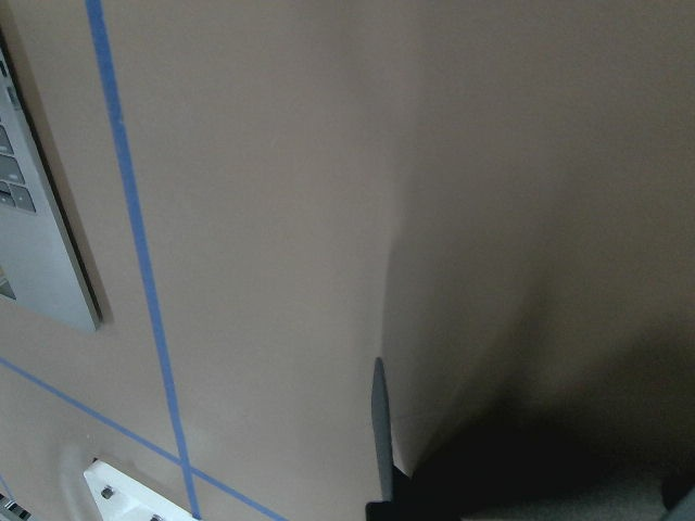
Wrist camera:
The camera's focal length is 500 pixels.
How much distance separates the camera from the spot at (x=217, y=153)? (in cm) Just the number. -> 22.7
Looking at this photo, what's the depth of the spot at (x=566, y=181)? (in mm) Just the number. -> 165
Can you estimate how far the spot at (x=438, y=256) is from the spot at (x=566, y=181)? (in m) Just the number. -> 0.056
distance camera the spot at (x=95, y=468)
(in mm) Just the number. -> 488
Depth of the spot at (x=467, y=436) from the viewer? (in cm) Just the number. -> 24.3
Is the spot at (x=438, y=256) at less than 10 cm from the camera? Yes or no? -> No.
